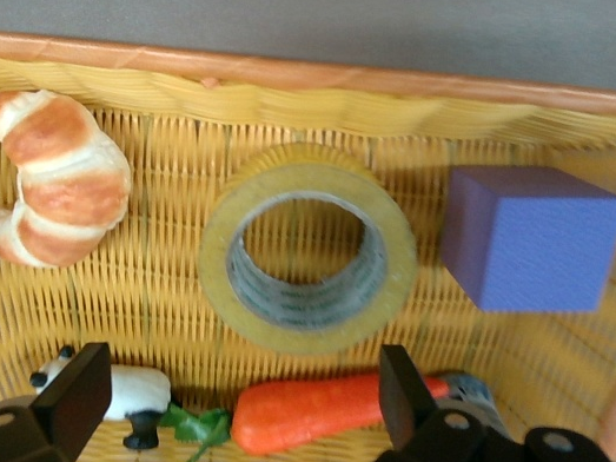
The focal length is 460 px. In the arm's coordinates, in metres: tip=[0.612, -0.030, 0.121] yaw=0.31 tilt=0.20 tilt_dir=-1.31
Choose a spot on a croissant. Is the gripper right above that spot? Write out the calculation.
Croissant: pixel (51, 180)
Spot straight below the gripper: (258, 239)
Error right in the picture ≈ -0.099 m
Error up in the picture ≈ 0.053 m
Picture right, in the arm's axes = (cos(yaw), sin(yaw)) = (cos(0.31), sin(0.31)) = (0.952, 0.305)
Picture up, in the arm's axes = (-sin(yaw), cos(yaw)) = (-0.305, 0.952)
Move = error right × picture right + error up × picture up = -0.099 × (0.952, 0.305) + 0.053 × (-0.305, 0.952) = (-0.110, 0.020) m
Goal = tip + move = (0.612, -0.030) + (-0.110, 0.020) = (0.502, -0.010) m
Length of the move = √((-0.110)² + 0.020²) = 0.112 m
Lined up (within 0.02 m)? 0.112 ≥ 0.02, so no
